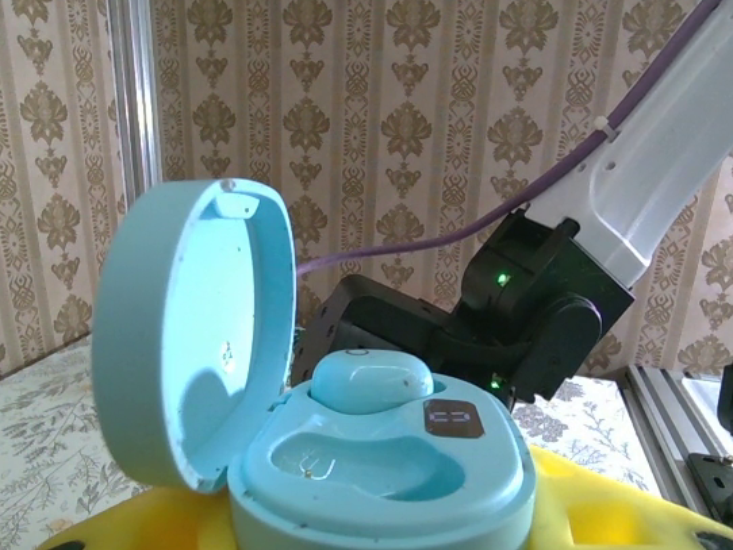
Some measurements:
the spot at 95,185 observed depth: 0.742 m
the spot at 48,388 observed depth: 0.595 m
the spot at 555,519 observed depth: 0.063 m
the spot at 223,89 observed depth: 0.755 m
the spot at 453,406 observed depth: 0.081 m
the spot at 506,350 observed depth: 0.266 m
